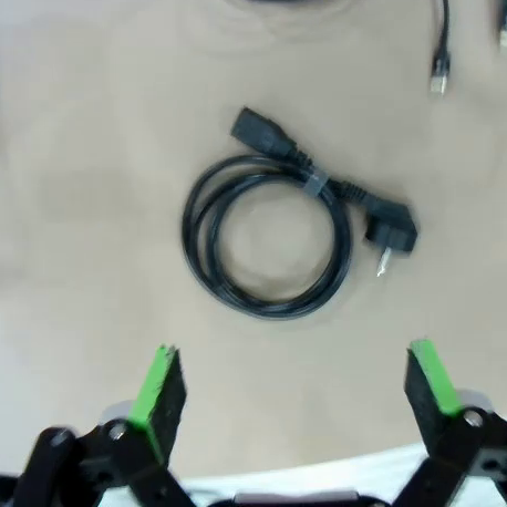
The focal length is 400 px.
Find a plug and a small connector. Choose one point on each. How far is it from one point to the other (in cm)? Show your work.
Plug: at (391, 230), depth ≈ 26.7 cm
Small connector: at (441, 63), depth ≈ 26.2 cm
Difference across the image ≈ 13.2 cm
Depth difference = 26.7 - 26.2 = 0.5 cm
Straight-line distance = √(difference across the image² + depth difference²) = √(13.2² + 0.5²) = 13.2 cm
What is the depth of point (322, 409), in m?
0.338
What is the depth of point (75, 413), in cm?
34.9
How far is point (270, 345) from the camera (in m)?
0.323
